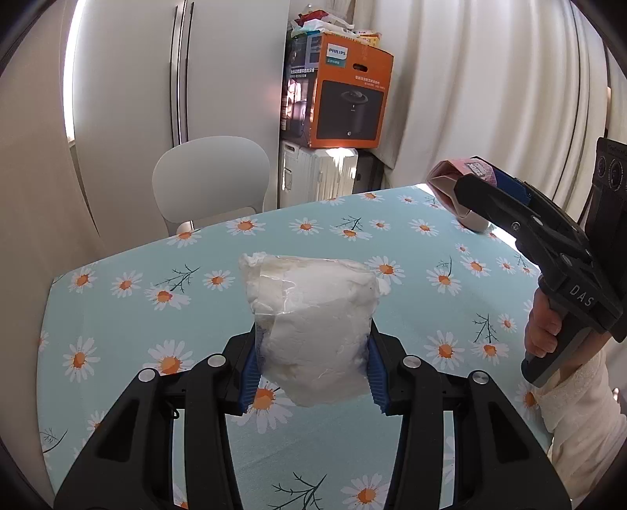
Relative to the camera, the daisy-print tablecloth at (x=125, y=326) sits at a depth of 21.8 cm.
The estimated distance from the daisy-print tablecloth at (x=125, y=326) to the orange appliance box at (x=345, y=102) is 108.9 cm.
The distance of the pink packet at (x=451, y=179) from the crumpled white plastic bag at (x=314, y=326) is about 11.0 cm.
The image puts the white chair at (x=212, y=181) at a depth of 69.6 cm.
